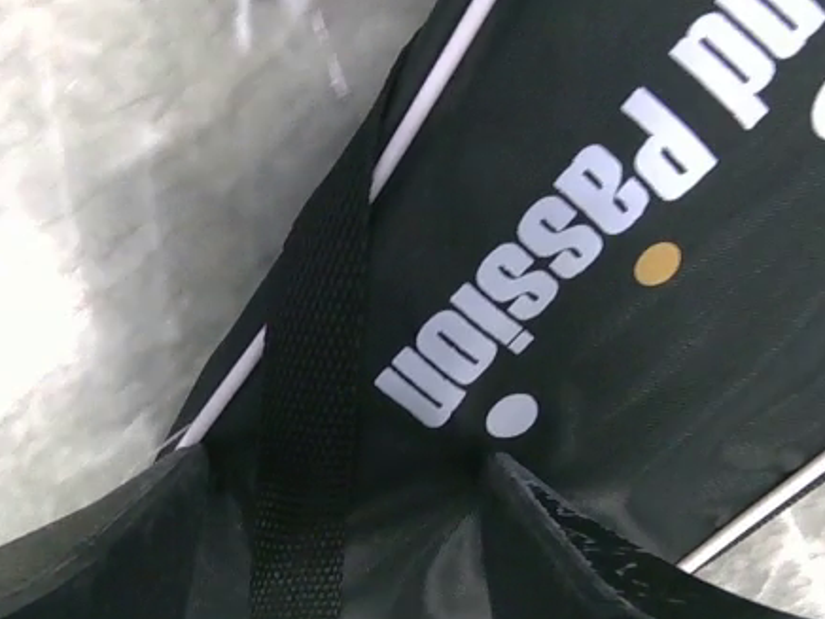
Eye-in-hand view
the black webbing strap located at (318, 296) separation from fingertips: 3.8 cm
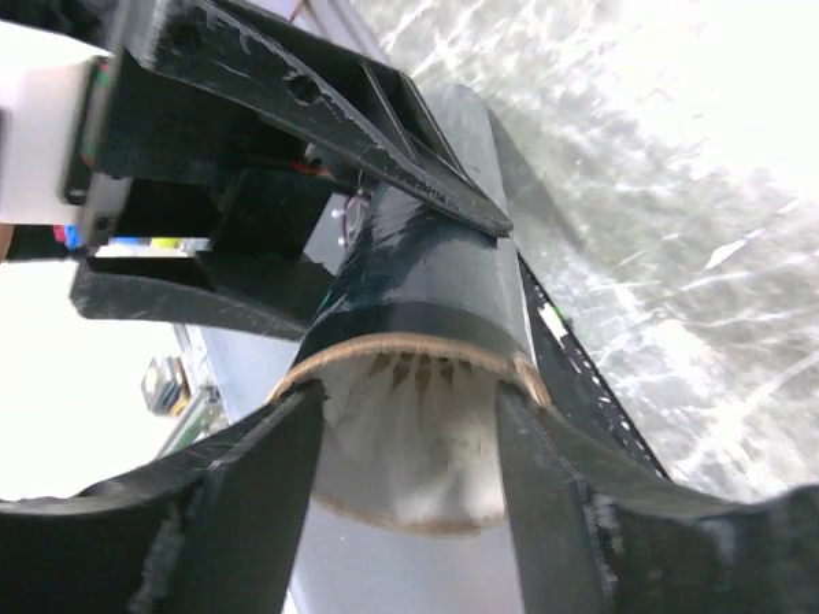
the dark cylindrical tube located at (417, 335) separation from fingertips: 3.9 cm
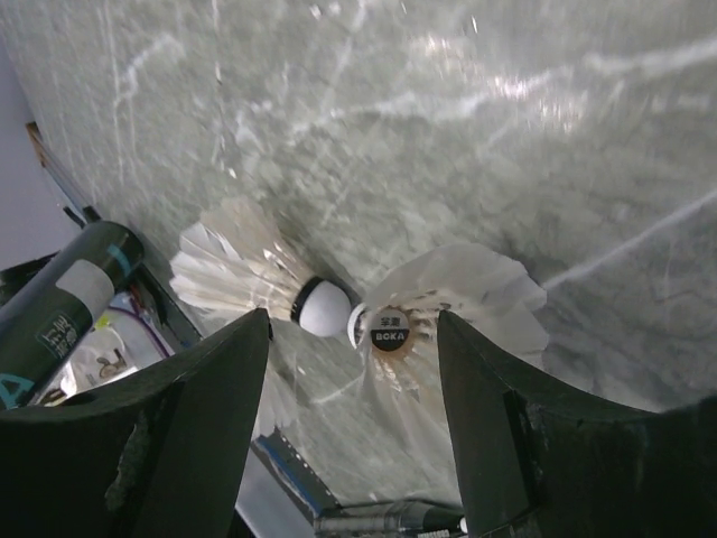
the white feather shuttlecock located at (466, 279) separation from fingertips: 4.1 cm
